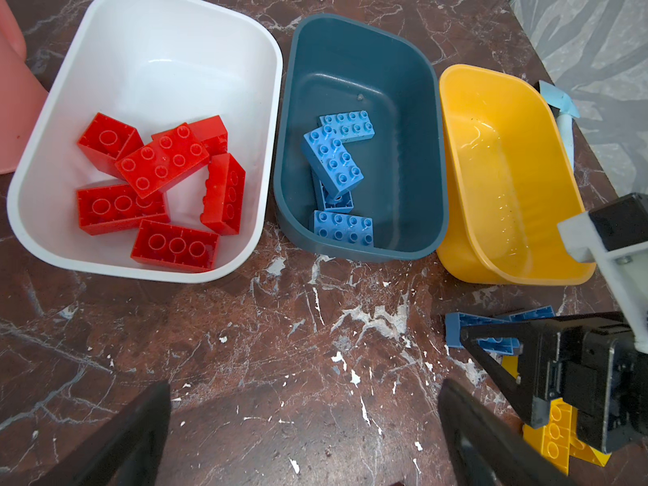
How far the fingers are from the yellow tub at pixel (514, 193), in millimetres?
Answer: 410 millimeters
Compute the left/right, up/down and forward/back components of the move to the white tub at pixel (165, 63), in the hand frame. Answer in millimetres.
Answer: 143 millimeters to the left, 117 millimeters up, 281 millimeters forward
How far must I push the gripper forward so the fingertips line up with the marble at pixel (303, 358), in millimetres?
Answer: 118 millimeters
In order to align with the blue brick at pixel (346, 228), should the arm translate left or right?
Answer: Right
How far is it, along the gripper's heading, from the fingertips to the blue brick at pixel (346, 228), in millimetres?
Answer: 187 millimeters
